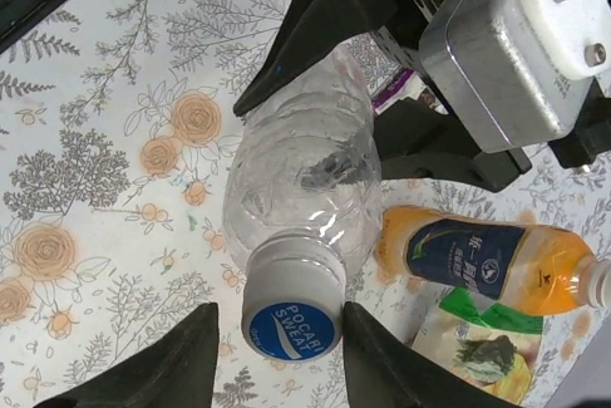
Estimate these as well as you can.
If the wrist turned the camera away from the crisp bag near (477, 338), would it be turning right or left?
left

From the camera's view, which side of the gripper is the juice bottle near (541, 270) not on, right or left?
left

